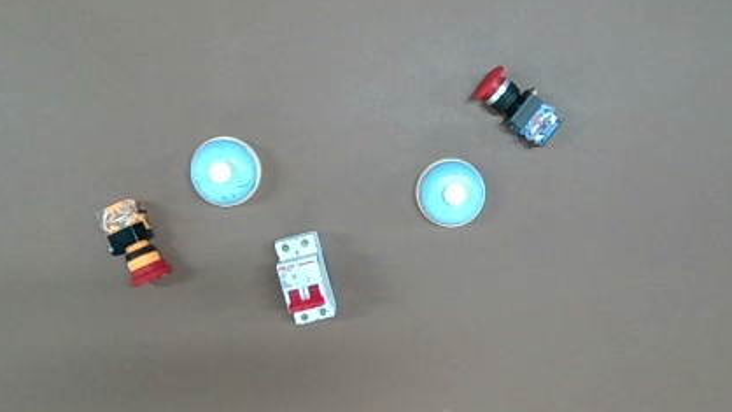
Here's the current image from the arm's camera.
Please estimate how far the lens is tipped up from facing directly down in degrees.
4°
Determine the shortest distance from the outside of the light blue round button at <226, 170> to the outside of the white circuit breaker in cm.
4.8cm
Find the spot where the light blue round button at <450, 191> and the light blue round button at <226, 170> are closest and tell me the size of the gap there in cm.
14.3cm
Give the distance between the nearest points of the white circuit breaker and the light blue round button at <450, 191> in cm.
9.5cm
